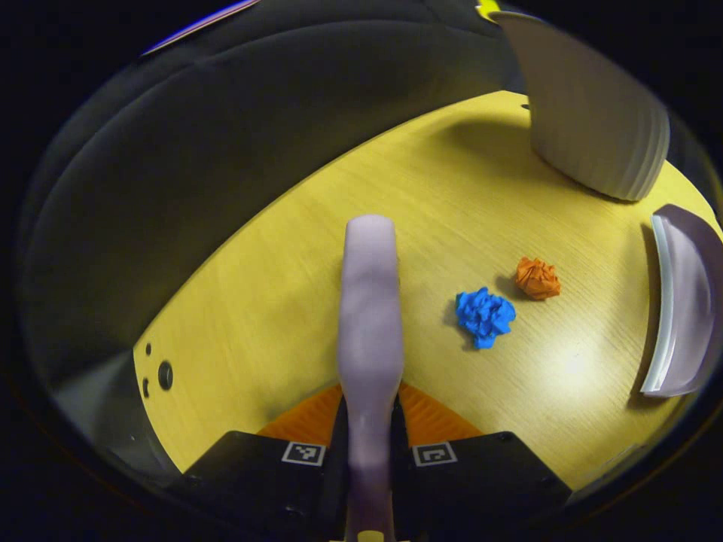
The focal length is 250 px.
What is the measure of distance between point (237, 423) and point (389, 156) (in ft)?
1.223

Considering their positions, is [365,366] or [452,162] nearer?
[365,366]

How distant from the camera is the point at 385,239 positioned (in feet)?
0.472

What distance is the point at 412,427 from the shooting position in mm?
84

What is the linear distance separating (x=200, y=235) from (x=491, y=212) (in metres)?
0.329

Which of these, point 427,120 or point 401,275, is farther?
point 427,120

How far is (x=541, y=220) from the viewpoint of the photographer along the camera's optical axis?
0.168 meters

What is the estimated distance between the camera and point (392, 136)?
0.968 ft

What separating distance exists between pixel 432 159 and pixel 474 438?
291mm

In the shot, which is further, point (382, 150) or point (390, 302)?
point (382, 150)

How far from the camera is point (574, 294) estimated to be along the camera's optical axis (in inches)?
5.11

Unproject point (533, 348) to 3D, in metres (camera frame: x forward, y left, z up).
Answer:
(0.126, -0.117, -0.060)

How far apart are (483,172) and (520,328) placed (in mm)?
185

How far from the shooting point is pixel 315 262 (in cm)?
21.7

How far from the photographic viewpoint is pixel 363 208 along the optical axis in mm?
235

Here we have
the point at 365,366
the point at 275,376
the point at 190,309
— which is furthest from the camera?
the point at 190,309

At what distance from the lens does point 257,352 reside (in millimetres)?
188

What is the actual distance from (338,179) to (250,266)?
155 mm

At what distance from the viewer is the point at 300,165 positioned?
0.907ft

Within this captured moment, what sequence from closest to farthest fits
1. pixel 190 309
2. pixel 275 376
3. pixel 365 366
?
1. pixel 365 366
2. pixel 275 376
3. pixel 190 309

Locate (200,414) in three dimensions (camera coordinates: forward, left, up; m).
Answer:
(0.170, 0.175, -0.172)

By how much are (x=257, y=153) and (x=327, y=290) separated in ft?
0.645

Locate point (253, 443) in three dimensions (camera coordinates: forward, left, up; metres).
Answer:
(0.062, 0.042, -0.074)
